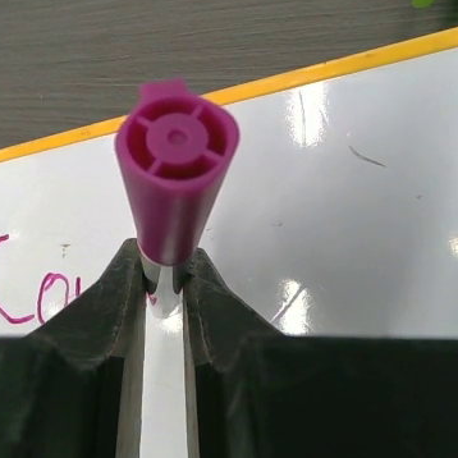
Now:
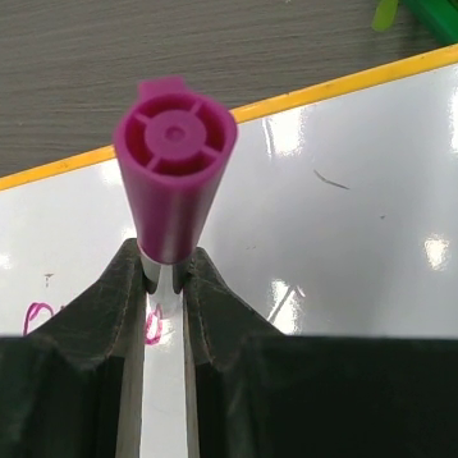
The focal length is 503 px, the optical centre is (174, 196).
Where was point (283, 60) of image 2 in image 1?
[313, 39]
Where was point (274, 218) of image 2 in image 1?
[303, 194]
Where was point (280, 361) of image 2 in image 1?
on the gripper
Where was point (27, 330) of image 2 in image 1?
[41, 303]
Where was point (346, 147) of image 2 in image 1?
[384, 122]
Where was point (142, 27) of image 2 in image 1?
[168, 1]
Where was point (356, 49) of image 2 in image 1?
[390, 29]
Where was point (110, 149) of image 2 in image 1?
hidden
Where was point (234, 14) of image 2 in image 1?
out of view
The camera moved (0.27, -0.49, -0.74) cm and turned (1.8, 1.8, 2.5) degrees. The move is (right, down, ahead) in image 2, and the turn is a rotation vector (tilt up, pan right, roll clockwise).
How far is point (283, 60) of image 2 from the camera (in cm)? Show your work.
Match in image 1: (313, 39)
Lens distortion: small
With the camera's turn undone = (313, 39) rotated by (-1.8, -1.8, -2.5) degrees = (288, 52)
Disparity in y = 52 - 60 = -8 px, too small to triangulate
Depth ≈ 38.8 cm
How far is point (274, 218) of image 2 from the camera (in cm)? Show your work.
Match in image 1: (303, 194)
Lens distortion: small
With the camera's turn undone = (303, 194) rotated by (-1.8, -1.8, -2.5) degrees = (286, 205)
Disparity in y = 205 - 218 = -13 px
Pixels from centre = 205 - 196 = 9 px
Depth = (focal length * move down - pixels from centre * move ahead) / disparity = (503 * (-0.49) - 9 * (-0.74)) / (-13) = (-246.47 - (-6.66)) / (-13) = -239.81 / (-13) = 18.4 cm
